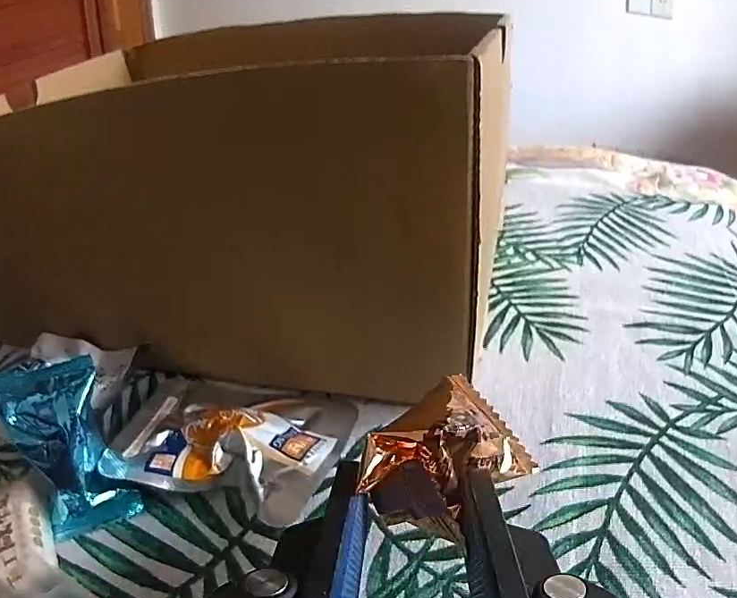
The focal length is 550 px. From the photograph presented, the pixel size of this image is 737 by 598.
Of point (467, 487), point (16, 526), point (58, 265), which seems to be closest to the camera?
point (467, 487)

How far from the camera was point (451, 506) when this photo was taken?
0.10 metres

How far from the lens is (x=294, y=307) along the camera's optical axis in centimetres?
18.4

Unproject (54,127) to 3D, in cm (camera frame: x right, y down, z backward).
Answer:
(-11.1, -6.2, -16.5)

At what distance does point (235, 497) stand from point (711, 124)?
210.9cm

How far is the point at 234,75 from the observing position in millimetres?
142

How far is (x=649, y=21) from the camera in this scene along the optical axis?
1.56 metres

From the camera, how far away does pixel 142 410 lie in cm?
19.7

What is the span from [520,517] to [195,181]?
144 millimetres

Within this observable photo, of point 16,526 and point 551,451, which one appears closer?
point 16,526

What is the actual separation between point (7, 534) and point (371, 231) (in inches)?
5.89

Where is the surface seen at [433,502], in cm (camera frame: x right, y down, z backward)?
(1.3, 4.1, -10.5)

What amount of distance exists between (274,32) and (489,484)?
1.148ft

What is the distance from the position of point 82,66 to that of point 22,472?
0.30m

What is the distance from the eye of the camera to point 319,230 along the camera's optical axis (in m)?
0.16

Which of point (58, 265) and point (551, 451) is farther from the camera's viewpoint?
point (58, 265)

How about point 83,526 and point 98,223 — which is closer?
point 83,526

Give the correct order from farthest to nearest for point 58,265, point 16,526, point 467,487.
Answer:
point 58,265
point 16,526
point 467,487

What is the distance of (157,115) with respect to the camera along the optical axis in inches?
6.07

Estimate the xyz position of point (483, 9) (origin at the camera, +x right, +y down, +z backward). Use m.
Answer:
(0.382, -1.025, -1.716)

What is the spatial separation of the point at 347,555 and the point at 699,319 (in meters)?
0.22

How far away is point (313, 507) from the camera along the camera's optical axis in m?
0.16

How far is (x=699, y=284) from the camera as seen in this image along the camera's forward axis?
252 millimetres
